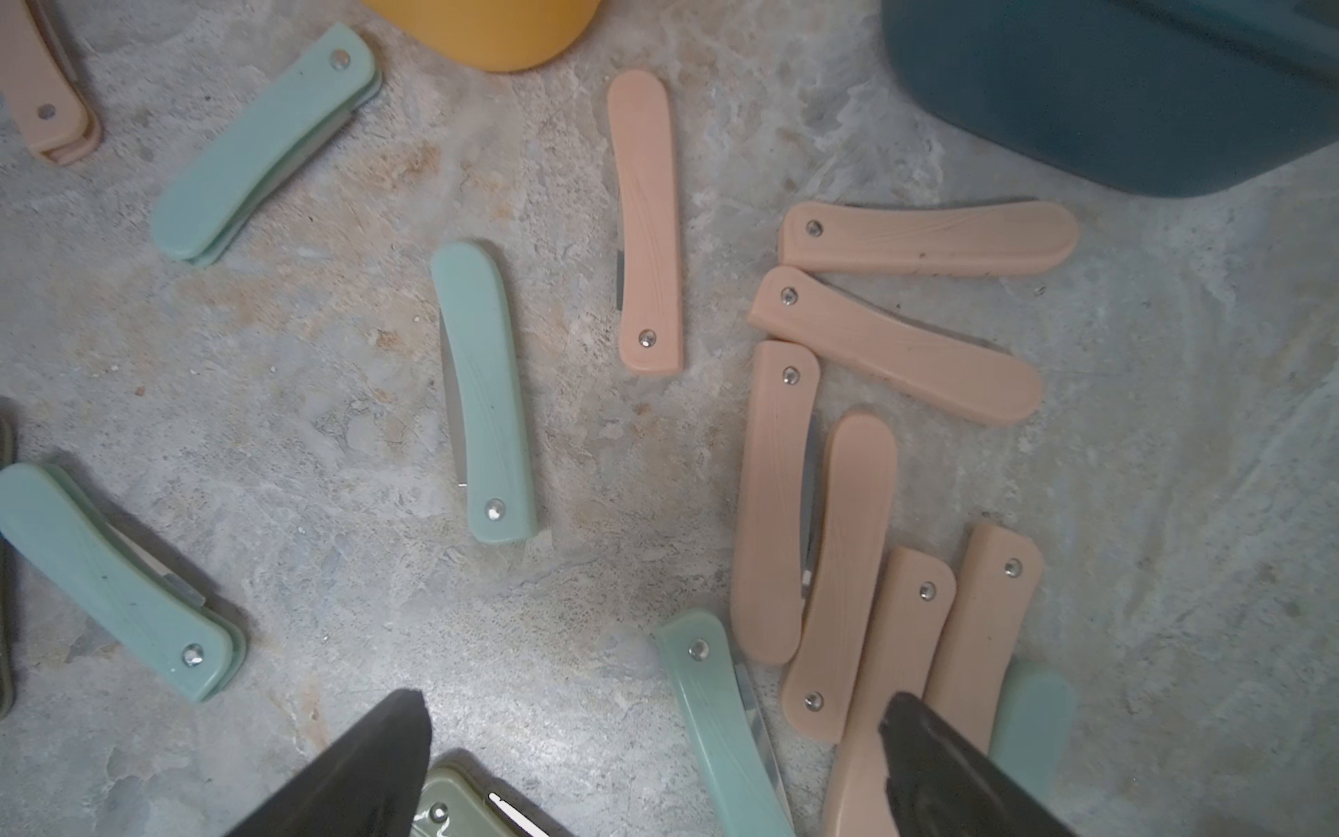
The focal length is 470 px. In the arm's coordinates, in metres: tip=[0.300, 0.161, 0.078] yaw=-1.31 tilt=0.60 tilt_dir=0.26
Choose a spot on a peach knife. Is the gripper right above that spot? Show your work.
Peach knife: pixel (1006, 239)
Going straight down, the gripper lands at: (653, 630)
Offset right in the picture ≈ 0.120 m
Offset up in the picture ≈ 0.124 m
Picture right, in the arm's axes = (cos(yaw), sin(yaw)) = (cos(-1.31), sin(-1.31)) = (0.258, -0.966)
Picture up, in the arm's axes = (-sin(yaw), cos(yaw)) = (0.966, 0.258)
Move = offset right × picture right + offset up × picture up = 0.120 × (0.258, -0.966) + 0.124 × (0.966, 0.258) = (0.151, -0.084) m
Goal = tip + move = (0.300, 0.161) + (0.151, -0.084) = (0.451, 0.077) m
Distance to move = √(0.151² + (-0.084)²) = 0.173 m
Lined up (within 0.02 m)? 0.173 ≥ 0.02, so no
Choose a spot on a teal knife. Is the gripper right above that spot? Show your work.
Teal knife: pixel (314, 97)
Going straight down, the gripper lands at: (653, 630)
Offset right in the picture ≈ -0.125 m
Offset up in the picture ≈ 0.176 m
Picture right, in the arm's axes = (cos(yaw), sin(yaw)) = (cos(-1.31), sin(-1.31)) = (0.258, -0.966)
Picture up, in the arm's axes = (-sin(yaw), cos(yaw)) = (0.966, 0.258)
Move = offset right × picture right + offset up × picture up = -0.125 × (0.258, -0.966) + 0.176 × (0.966, 0.258) = (0.138, 0.166) m
Goal = tip + move = (0.300, 0.161) + (0.138, 0.166) = (0.438, 0.327) m
Distance to move = √(0.138² + 0.166²) = 0.216 m
Lined up (within 0.02 m)? 0.216 ≥ 0.02, so no
